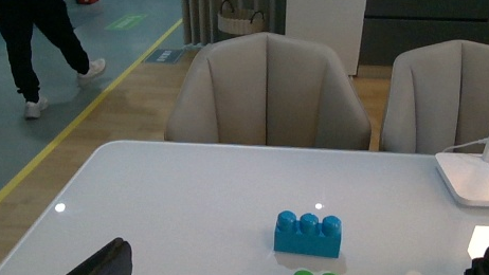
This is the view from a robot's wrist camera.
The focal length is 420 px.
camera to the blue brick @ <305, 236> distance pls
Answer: ~59.9 centimeters
